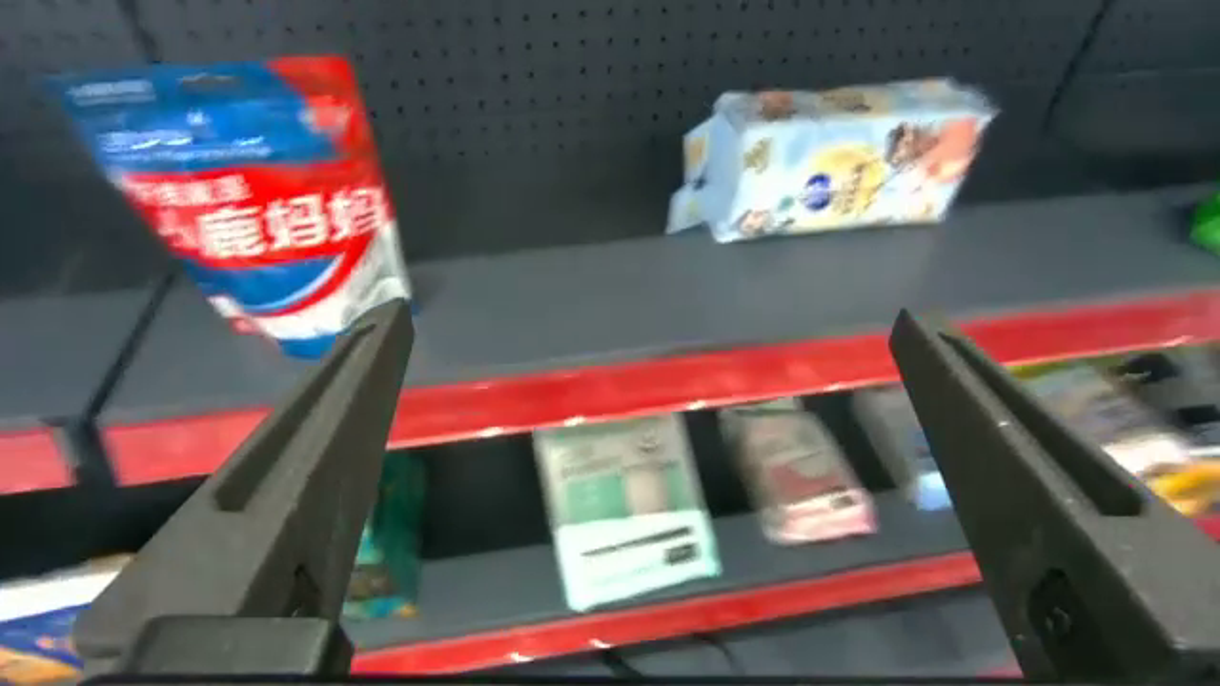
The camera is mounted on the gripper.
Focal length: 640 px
From end to end, how long is the tissue pack?
9.3in.
is the tissue pack thinner than 2.2in across
Return a boolean.
False
How far do you reckon the red-and-blue pouch is from the tissue pack?
15.8in.
